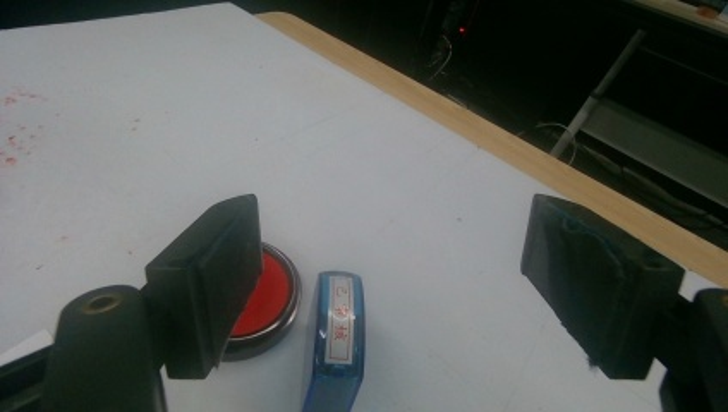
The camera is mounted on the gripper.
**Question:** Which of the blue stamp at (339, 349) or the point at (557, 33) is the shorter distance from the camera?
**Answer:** the blue stamp at (339, 349)

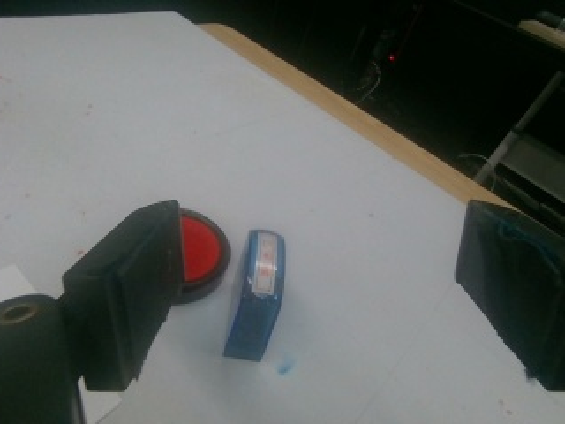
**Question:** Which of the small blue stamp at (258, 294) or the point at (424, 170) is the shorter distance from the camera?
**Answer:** the small blue stamp at (258, 294)

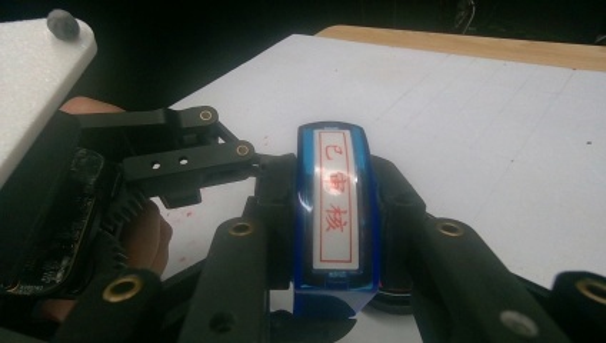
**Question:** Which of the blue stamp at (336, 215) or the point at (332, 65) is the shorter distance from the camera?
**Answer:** the blue stamp at (336, 215)

